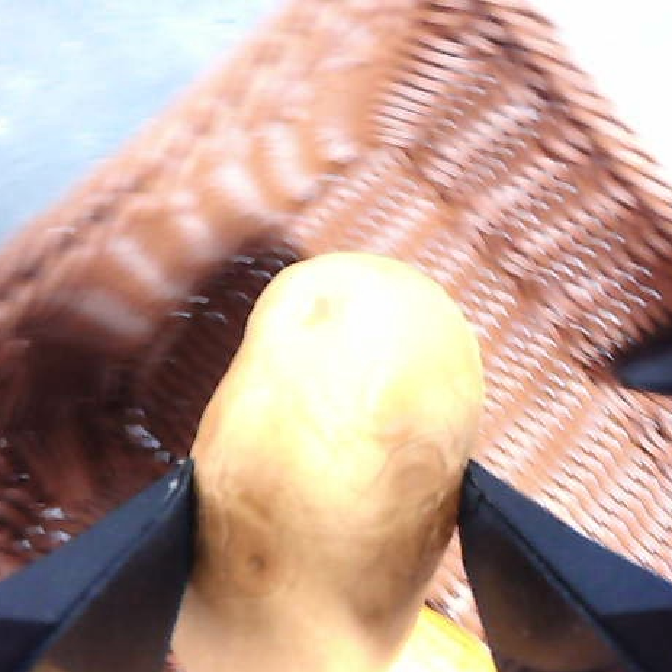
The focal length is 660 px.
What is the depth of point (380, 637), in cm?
11.9
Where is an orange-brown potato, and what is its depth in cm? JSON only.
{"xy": [337, 437], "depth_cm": 10.7}
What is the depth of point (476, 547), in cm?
12.6
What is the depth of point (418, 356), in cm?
11.2
